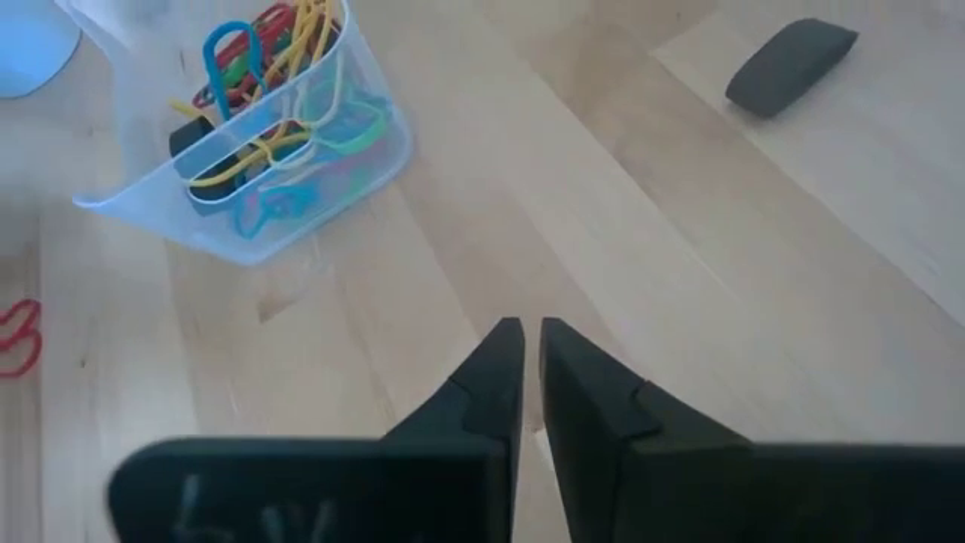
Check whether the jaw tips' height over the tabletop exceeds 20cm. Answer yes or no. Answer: no
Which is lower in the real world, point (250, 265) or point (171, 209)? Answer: point (250, 265)
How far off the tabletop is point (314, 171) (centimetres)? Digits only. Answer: 3.0
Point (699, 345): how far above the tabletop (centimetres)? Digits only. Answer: 0.0
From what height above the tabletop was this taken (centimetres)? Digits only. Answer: 19.0
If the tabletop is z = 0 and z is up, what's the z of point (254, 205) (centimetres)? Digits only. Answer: 3.3
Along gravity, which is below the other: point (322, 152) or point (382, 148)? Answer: point (382, 148)
